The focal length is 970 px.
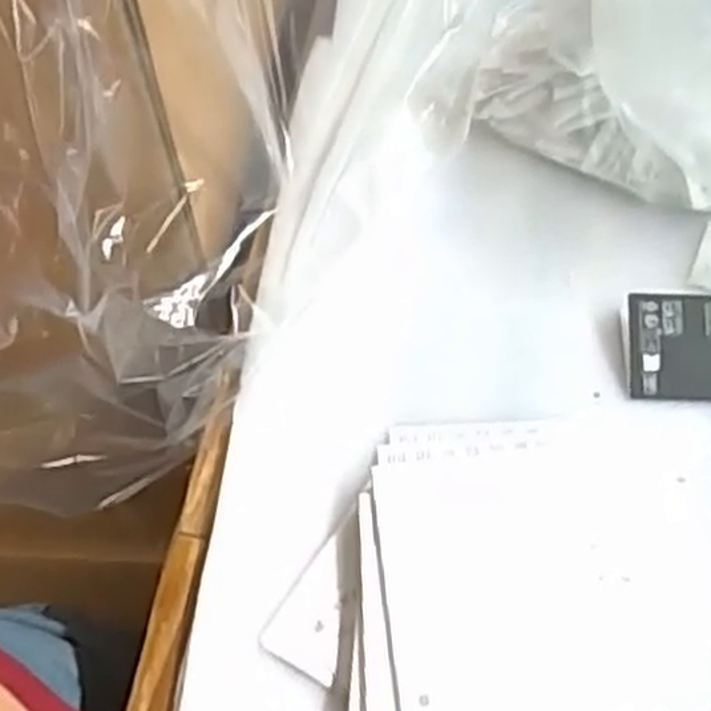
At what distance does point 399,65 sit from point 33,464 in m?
0.263

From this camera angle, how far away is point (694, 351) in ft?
1.486

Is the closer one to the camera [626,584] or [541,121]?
[626,584]

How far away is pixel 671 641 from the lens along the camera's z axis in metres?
0.393

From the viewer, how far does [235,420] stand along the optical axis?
1.470ft

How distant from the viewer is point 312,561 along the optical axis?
412 millimetres

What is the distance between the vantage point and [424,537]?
0.405 metres

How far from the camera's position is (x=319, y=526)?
0.421 meters

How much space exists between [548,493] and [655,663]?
0.080 meters

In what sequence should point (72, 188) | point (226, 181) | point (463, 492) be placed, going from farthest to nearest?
point (226, 181), point (463, 492), point (72, 188)

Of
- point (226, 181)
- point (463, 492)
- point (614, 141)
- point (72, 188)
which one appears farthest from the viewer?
point (614, 141)

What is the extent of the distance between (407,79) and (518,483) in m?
0.208

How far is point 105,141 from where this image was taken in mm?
404

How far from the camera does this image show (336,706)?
0.380 metres

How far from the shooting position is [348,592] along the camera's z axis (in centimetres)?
40.6

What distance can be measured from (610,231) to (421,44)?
13.8cm

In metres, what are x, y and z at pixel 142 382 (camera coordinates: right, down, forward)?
(-0.091, 0.011, 0.414)

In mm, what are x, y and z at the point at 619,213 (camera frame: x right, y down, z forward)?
(141, -76, 514)

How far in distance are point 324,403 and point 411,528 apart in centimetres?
7.5

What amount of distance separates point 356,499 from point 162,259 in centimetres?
14.4

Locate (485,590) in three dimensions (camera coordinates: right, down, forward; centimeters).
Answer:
(5.2, 9.5, 39.6)

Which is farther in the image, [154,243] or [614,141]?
[614,141]

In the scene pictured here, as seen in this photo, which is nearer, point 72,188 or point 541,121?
point 72,188
